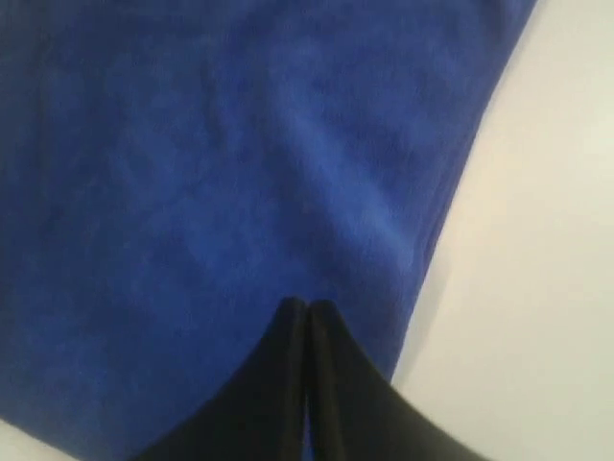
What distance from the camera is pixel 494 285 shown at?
0.691 ft

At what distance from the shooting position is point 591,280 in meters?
0.21

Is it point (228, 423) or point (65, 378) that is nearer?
point (228, 423)

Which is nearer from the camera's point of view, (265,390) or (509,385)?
(265,390)

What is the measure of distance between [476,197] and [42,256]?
207 mm

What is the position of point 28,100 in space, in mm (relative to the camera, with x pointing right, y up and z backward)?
(-144, 57, -247)

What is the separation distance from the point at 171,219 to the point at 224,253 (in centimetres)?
3.1

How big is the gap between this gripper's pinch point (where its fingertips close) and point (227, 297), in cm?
10.1

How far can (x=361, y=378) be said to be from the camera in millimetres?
81

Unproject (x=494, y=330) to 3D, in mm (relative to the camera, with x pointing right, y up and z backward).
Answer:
(82, -52, -207)

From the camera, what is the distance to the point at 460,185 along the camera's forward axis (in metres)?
0.22

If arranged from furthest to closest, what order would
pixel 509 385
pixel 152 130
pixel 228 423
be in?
1. pixel 152 130
2. pixel 509 385
3. pixel 228 423

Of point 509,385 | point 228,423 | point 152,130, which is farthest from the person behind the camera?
point 152,130

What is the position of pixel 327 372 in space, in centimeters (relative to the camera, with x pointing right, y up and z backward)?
(0.4, -2.8, -8.3)

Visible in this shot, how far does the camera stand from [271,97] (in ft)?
0.77

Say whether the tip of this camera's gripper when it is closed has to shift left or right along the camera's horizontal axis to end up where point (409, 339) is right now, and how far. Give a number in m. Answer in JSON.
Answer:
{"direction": "right", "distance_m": 0.046}

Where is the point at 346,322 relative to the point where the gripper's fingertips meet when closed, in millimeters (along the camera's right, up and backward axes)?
(19, -17, -90)

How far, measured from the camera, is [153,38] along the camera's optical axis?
0.809ft

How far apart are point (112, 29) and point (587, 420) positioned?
28.8cm

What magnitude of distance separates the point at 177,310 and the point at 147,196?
0.187ft

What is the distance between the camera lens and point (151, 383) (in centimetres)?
21.0

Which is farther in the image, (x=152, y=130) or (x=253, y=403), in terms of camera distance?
(x=152, y=130)

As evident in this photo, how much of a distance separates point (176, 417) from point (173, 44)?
179 mm

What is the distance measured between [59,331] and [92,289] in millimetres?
24

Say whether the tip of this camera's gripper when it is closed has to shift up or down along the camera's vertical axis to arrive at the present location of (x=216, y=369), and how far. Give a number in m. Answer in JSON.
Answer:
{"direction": "down", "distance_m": 0.038}

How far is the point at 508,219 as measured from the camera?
0.707 feet

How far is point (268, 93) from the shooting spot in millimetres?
235
